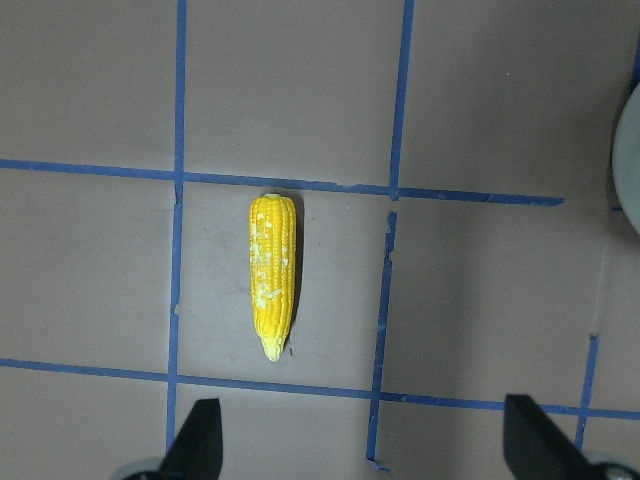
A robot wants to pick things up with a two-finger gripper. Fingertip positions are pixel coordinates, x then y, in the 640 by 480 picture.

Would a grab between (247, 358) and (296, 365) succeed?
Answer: No

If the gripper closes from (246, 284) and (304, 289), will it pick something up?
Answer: Yes

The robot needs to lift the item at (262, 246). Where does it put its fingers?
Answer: [[245, 276], [304, 276]]

